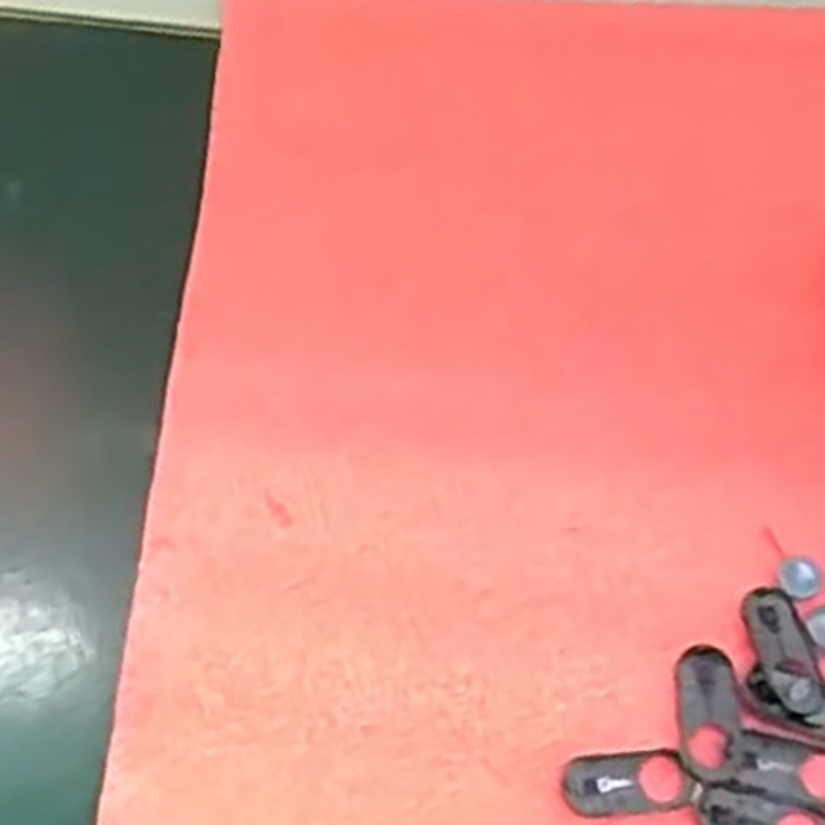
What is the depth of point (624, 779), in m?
0.299
